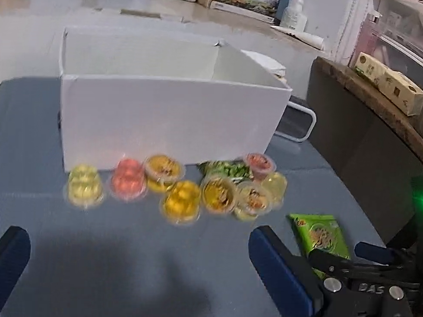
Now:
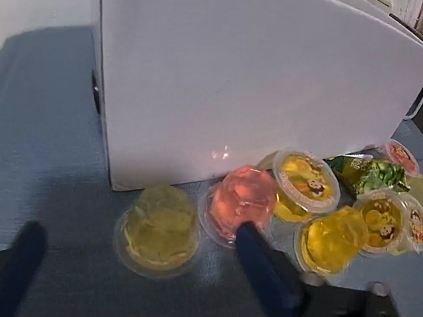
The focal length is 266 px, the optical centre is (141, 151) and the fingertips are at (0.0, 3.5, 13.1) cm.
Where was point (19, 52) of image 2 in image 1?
[13, 95]
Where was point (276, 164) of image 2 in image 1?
[147, 159]
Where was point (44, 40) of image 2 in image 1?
[29, 85]
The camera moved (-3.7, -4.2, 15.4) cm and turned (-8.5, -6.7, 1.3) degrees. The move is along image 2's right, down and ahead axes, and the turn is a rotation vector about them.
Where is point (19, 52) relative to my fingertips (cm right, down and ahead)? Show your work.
Same point in image 1: (13, 95)
Lens distortion: too large to triangulate
Depth by eye ≈ 27.0 cm
Right of the camera ≈ -14.1 cm
Down from the camera ≈ -11.4 cm
Offset = (right, down, depth) − fingertips = (-14.1, -11.4, 27.0) − (0.0, 3.5, 13.1) = (-14.1, -14.9, 13.9) cm
If I closed now, would that point be between the fingertips? no
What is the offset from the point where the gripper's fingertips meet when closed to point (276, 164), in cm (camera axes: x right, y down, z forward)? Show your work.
Same point in image 1: (147, 159)
Lens distortion: too large to triangulate
Depth by eye ≈ 13.6 cm
Right of the camera ≈ 7.6 cm
Down from the camera ≈ 0.8 cm
Offset = (right, down, depth) − fingertips = (7.6, 0.8, 13.6) − (0.0, 3.5, 13.1) = (7.6, -2.7, 0.5) cm
If I closed now, would that point be between the fingertips? no
